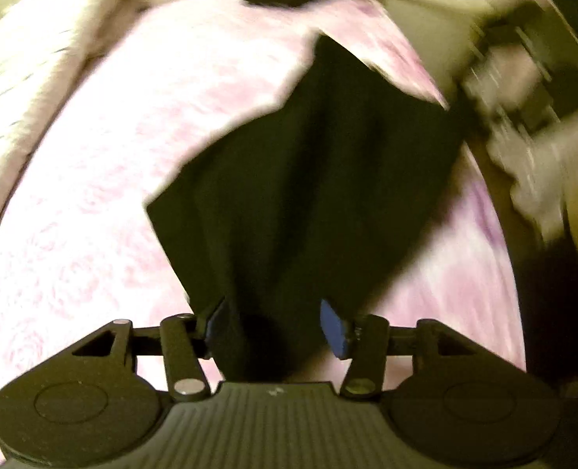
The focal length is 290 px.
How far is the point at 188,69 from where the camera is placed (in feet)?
1.598

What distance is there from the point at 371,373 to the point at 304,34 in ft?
2.084

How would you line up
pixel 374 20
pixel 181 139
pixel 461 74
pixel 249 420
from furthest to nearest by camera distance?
pixel 461 74 > pixel 374 20 > pixel 181 139 > pixel 249 420

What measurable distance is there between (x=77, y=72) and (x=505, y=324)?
3.328ft

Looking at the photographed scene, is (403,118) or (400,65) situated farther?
(400,65)

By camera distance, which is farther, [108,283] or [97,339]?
[108,283]

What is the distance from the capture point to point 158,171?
0.347m

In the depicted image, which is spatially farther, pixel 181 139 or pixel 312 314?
pixel 181 139

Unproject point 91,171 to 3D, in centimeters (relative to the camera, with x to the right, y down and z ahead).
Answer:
(-31.1, -10.1, 37.6)

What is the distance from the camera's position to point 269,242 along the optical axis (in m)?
0.257

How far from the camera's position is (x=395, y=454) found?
1.62 inches

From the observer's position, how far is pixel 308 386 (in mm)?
64

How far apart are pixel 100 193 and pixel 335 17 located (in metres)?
0.635

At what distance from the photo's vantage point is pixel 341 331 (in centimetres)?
9.5

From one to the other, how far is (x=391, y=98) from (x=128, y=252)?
0.357 meters

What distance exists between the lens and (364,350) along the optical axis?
78 millimetres

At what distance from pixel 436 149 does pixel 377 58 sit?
10.54 inches

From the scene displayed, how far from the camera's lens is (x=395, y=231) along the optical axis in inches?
10.17

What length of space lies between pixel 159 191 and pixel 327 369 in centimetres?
26.7

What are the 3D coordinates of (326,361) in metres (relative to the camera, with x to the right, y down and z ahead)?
(0.029, 0.097, 0.209)

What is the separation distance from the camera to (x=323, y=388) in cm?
6.3

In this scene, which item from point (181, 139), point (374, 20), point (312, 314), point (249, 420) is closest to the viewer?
point (249, 420)

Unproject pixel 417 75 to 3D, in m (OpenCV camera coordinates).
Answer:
(0.221, -0.272, 0.410)
